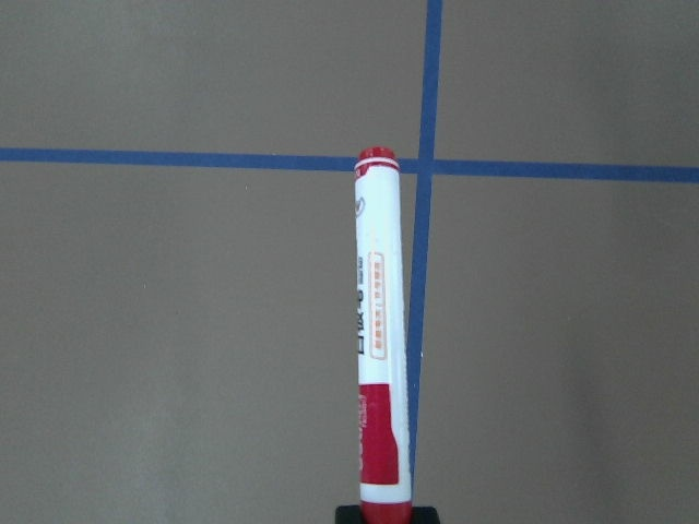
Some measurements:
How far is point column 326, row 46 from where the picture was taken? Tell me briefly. Estimated at 34.6 centimeters.
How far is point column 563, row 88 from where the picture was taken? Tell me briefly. Estimated at 32.5 centimeters.
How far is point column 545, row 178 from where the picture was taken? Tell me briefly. Estimated at 32.9 centimeters.
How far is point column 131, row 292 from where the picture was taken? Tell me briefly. Estimated at 37.5 centimeters.
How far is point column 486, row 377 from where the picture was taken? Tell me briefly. Estimated at 34.0 centimeters.
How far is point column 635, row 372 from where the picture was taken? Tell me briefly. Estimated at 32.6 centimeters.
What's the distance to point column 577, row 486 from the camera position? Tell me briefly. 33.4 centimeters from the camera.
